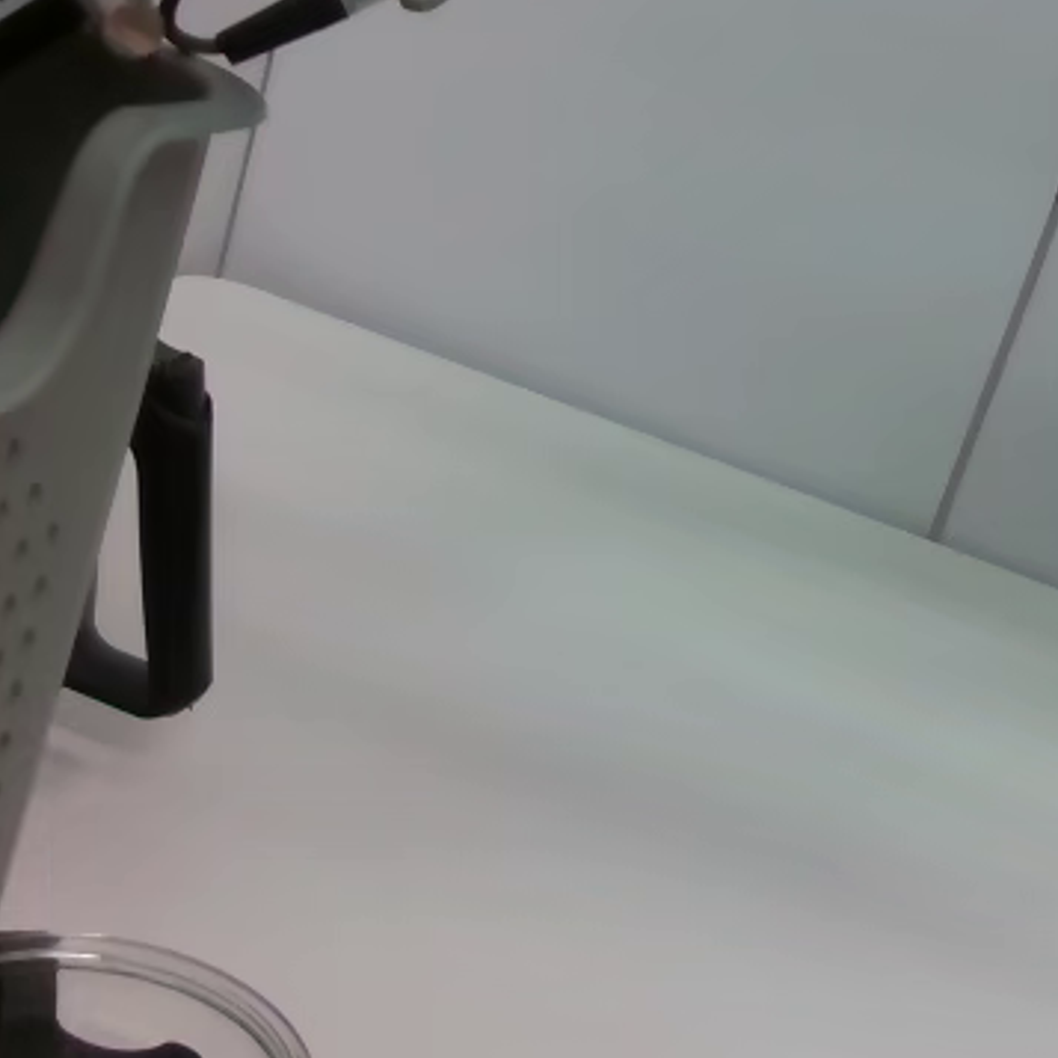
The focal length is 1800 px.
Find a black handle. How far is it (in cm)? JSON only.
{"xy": [149, 689], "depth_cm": 44.6}
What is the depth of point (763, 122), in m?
0.846
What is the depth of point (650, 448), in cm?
85.1
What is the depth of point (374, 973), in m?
0.413
